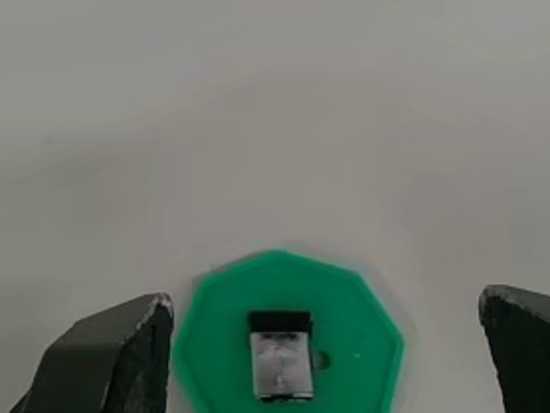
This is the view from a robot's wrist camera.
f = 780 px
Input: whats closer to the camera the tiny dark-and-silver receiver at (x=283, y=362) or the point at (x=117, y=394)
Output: The point at (x=117, y=394).
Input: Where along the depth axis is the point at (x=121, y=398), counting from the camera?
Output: 71 mm.
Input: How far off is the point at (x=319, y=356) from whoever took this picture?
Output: 163 mm.
